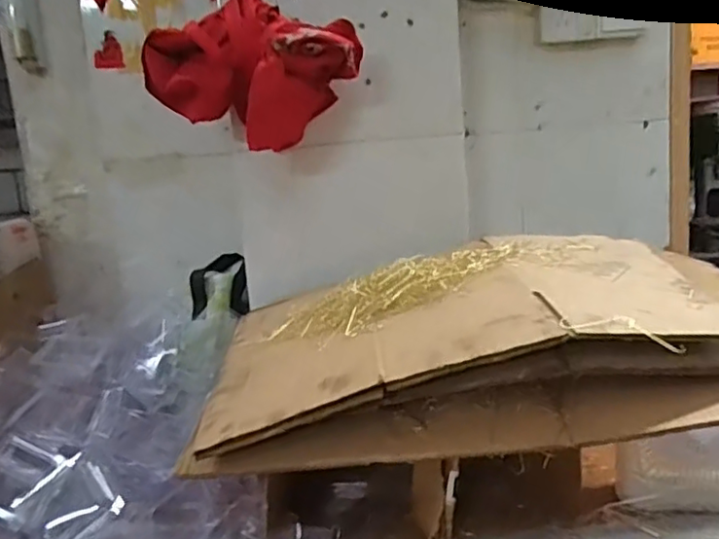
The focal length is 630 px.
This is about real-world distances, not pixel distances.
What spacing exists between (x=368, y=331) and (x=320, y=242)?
0.325m

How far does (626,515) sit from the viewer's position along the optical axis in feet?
2.405

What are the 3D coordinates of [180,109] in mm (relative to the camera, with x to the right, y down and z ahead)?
(-245, -219, 864)

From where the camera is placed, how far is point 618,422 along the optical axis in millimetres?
544

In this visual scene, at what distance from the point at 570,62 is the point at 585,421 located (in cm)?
72.5

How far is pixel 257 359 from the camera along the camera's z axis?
689 millimetres

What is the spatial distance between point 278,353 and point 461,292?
0.207 metres

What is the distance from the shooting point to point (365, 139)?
0.939m

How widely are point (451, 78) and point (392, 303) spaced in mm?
408

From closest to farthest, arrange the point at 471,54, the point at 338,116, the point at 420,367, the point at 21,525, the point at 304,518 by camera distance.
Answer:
the point at 420,367 → the point at 21,525 → the point at 304,518 → the point at 338,116 → the point at 471,54

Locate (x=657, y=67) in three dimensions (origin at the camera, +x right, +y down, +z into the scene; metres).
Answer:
(0.505, -0.342, 1.066)

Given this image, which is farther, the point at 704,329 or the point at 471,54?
the point at 471,54

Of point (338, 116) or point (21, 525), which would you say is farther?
point (338, 116)

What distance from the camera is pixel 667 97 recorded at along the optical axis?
1077 millimetres

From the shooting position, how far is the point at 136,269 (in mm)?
1107

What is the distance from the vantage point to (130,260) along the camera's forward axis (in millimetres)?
1098

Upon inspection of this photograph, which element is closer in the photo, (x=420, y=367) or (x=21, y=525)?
(x=420, y=367)

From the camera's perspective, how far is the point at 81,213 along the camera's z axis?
1101 mm

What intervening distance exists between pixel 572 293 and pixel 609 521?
29.5 cm

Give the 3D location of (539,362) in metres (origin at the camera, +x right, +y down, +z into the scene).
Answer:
(0.157, 0.081, 0.552)

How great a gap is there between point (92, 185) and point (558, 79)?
81.6cm

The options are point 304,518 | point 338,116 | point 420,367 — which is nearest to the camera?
point 420,367

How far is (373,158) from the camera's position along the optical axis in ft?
3.106
